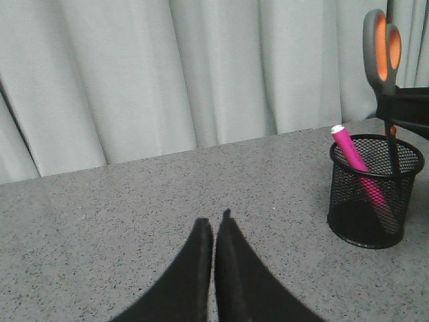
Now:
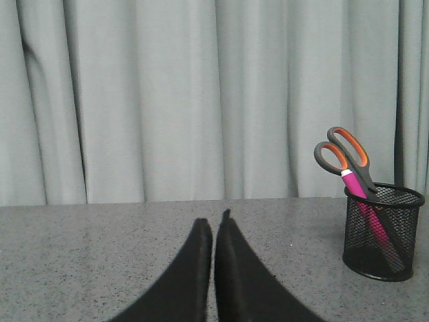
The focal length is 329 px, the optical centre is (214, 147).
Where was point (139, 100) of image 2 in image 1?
[71, 46]
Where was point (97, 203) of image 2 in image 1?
[51, 174]
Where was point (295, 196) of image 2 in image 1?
[274, 132]
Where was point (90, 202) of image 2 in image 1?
[42, 173]
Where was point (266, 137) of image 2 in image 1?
[236, 73]
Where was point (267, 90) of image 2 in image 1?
[233, 13]
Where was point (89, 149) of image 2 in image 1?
[23, 118]
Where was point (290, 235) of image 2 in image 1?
[272, 194]
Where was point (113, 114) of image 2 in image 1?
[40, 71]
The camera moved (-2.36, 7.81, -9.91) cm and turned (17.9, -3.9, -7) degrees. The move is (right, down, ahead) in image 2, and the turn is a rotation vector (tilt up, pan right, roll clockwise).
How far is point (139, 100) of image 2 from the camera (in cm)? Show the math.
In image 1: (71, 46)
Lens distortion: small
Without the rotation = (71, 46) rotated by (-17.9, 3.9, 7) degrees = (110, 139)
Disparity in y = 139 − 100 = 39 px
Pixels from centre = 139 − 147 = -8 px
Depth = (focal length × move down − pixels from centre × move ahead) / disparity = (329 × 7.81 − (-8) × (-9.91)) / 39 = (2569.49 − 79.28) / 39 = 2490.21 / 39 = 63.9 cm
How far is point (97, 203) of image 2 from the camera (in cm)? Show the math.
In image 1: (51, 174)
Lens distortion: small
Without the rotation = (51, 174) rotated by (-17.9, 3.9, 7) degrees = (60, 261)
Disparity in y = 261 − 203 = 58 px
Pixels from centre = 261 − 147 = 114 px
Depth = (focal length × move down − pixels from centre × move ahead) / disparity = (329 × 7.81 − 114 × (-9.91)) / 58 = (2569.49 − (-1129.74)) / 58 = 3699.23 / 58 = 63.8 cm
